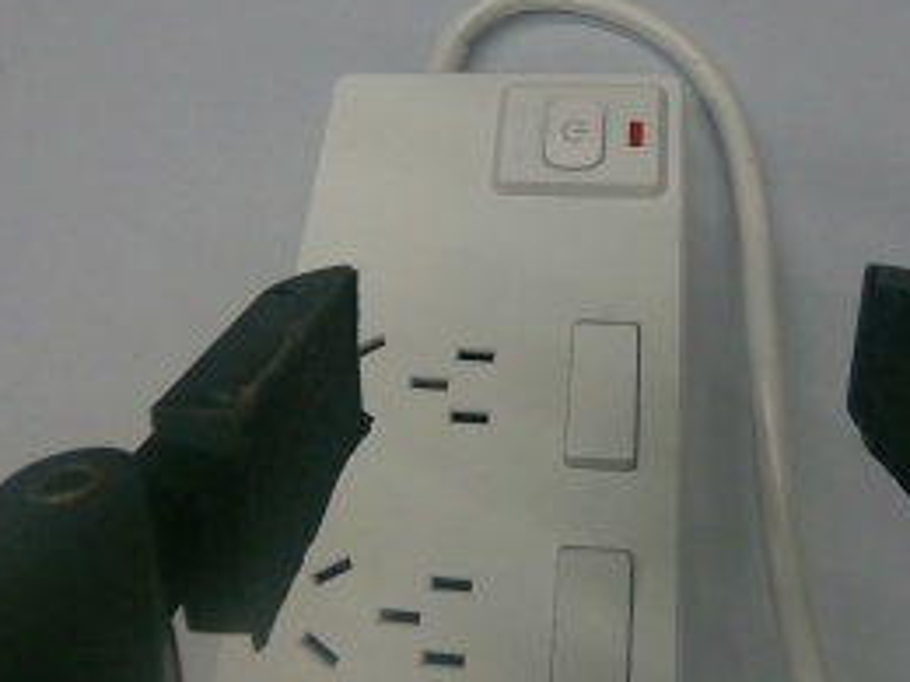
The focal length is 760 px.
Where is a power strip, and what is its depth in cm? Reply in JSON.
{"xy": [491, 575], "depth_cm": 14.2}
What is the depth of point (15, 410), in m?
0.190
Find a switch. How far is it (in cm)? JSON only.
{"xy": [603, 341], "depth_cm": 15.5}
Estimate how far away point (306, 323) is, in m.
0.082
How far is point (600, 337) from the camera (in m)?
0.156
